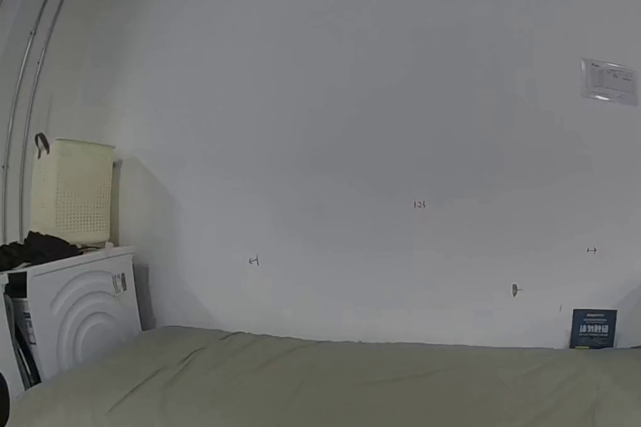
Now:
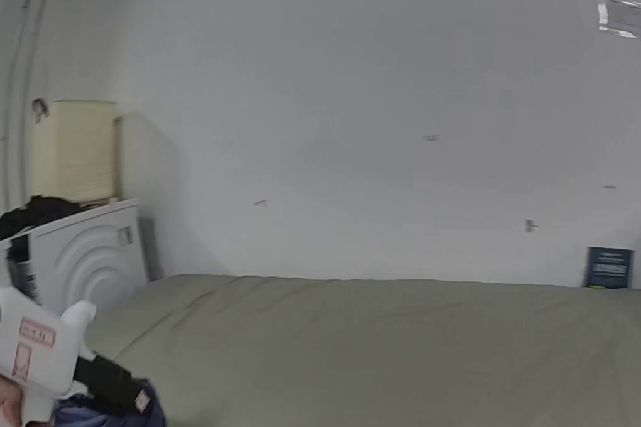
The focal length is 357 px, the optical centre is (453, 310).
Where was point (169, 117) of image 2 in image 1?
[166, 167]
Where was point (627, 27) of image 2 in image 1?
[607, 91]
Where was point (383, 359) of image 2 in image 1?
out of view
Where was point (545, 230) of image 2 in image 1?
[528, 294]
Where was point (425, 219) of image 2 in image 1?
[413, 283]
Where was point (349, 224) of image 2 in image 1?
[339, 286]
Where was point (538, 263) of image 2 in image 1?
[524, 325]
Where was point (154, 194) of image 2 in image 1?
[150, 243]
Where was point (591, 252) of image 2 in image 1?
[576, 313]
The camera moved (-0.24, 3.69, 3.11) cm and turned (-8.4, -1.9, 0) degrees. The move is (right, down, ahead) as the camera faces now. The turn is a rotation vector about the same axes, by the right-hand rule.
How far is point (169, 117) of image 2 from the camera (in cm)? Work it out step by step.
Match in image 1: (166, 167)
Lens distortion: too large to triangulate
Depth ≈ 104.7 cm
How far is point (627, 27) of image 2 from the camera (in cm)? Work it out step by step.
Match in image 1: (607, 91)
Lens distortion: too large to triangulate
Depth ≈ 88.4 cm
